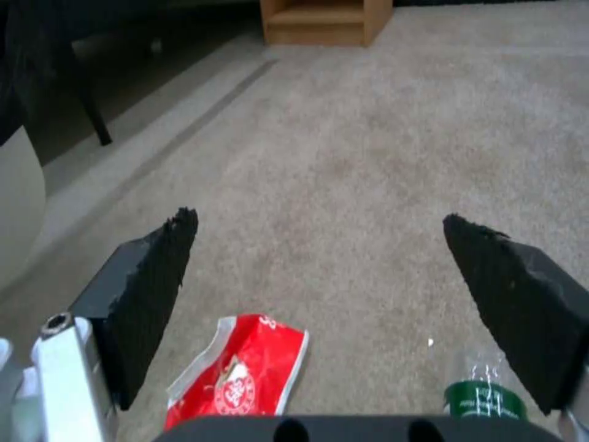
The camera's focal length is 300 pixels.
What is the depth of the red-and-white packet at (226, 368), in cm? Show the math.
True span: about 12.1 cm
Opposite edges: (180, 375), (302, 359)
Span in pixels = sqrt((302 - 180)^2 + (375 - 359)^2) = 123 px
Distance from the camera = focal length * true span / span in pixels = 300 * 12.1 / 123 = 29.5 cm
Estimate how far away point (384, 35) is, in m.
1.002
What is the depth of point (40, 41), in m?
0.602
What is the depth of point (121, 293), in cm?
7.6
